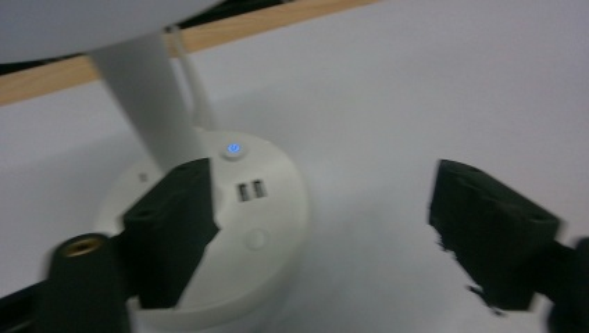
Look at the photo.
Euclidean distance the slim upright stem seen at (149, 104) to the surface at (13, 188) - 7.5in.
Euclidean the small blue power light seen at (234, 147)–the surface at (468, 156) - 6.8in.
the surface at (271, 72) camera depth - 11.6in.
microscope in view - No.
